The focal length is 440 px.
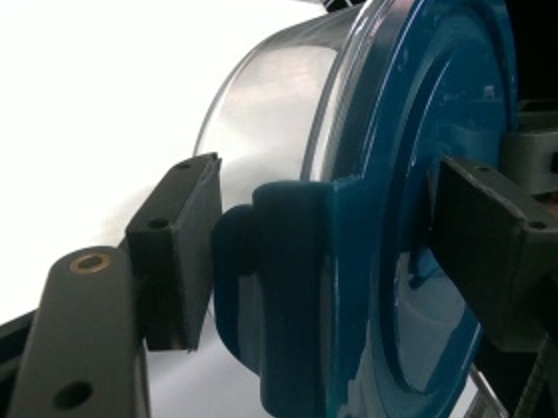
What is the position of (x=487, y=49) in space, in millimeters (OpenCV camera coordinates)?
(72, -55, 145)

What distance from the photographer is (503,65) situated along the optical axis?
0.521 ft

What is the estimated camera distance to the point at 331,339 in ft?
0.280

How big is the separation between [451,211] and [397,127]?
0.080 feet

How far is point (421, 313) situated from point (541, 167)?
95 mm

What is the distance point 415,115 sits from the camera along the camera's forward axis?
0.103 metres

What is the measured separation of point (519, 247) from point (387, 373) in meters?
0.056

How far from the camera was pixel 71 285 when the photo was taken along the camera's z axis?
0.224 ft

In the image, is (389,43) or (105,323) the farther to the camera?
(389,43)

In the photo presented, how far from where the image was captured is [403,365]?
118 millimetres

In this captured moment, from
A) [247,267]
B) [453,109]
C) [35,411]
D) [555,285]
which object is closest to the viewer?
[35,411]

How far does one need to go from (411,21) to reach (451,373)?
13.0 cm

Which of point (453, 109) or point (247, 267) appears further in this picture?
point (453, 109)

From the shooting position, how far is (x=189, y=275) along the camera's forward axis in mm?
82

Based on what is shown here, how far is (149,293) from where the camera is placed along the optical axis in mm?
78

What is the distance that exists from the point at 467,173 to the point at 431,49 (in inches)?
1.34

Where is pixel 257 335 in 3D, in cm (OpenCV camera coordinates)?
(-0.5, 2.8, 9.9)

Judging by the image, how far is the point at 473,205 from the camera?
91 millimetres

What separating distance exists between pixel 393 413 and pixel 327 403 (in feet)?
0.144

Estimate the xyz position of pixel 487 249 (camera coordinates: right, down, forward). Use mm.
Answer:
(41, 8, 84)

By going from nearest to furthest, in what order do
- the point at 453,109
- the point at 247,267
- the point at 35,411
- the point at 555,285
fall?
the point at 35,411, the point at 555,285, the point at 247,267, the point at 453,109

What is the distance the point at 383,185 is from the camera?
9.2 cm

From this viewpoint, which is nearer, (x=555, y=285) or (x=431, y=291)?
(x=555, y=285)
